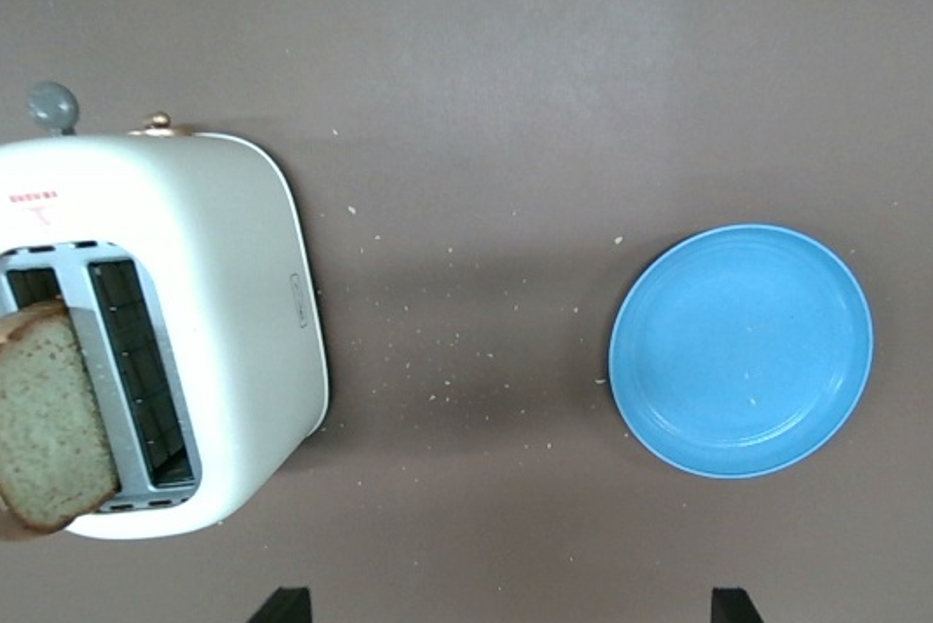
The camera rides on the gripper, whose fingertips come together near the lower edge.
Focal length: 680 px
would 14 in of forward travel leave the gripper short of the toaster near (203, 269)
No.
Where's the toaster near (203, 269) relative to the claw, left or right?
left
